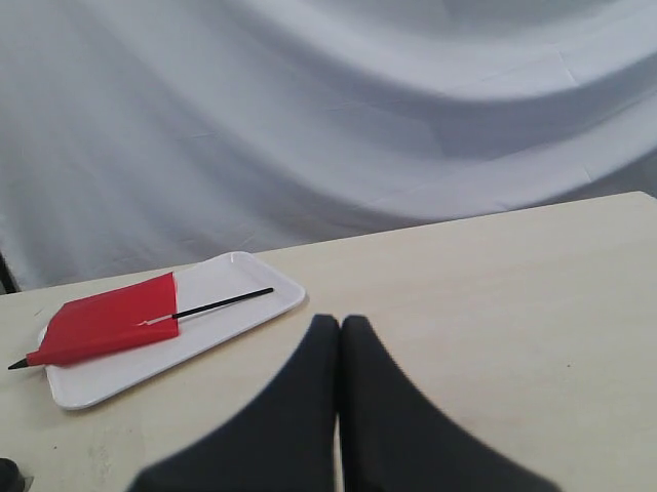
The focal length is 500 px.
- What's the 3D distance the spot at column 576, row 62 to the spot at column 301, row 176? Answer in a sentence.
- The distance of the spot at column 576, row 62 from the spot at column 301, row 176 is about 68.9 cm.
- What depth would a depth sensor at the camera report for the spot at column 459, row 176? Answer in a sentence.
- The spot at column 459, row 176 appears at a camera distance of 123.5 cm.
- By what amount is the spot at column 576, row 62 deeper than the spot at column 270, row 370? Answer in a sentence.
- From the viewpoint, the spot at column 576, row 62 is farther than the spot at column 270, row 370 by approximately 71.1 cm.
- Which would the camera see as farther away: the spot at column 301, row 176 or the spot at column 21, row 376? Answer in a sentence.
- Of the spot at column 301, row 176 and the spot at column 21, row 376, the more distant from the viewpoint is the spot at column 301, row 176.
- If I'm looking through this camera, how far away is the spot at column 284, row 93? Answer in a sentence.
- Relative to the camera, the spot at column 284, row 93 sits at a depth of 113.8 cm.
- What's the camera's distance to the spot at column 118, row 71? Answer in a sentence.
- From where the picture was taken, the spot at column 118, row 71 is about 106.8 cm away.
- how far is it the spot at column 21, row 376 to the spot at column 459, row 176
Answer in a sentence.
- distance from the spot at column 21, row 376 to the spot at column 459, row 176 is roughly 99.5 cm
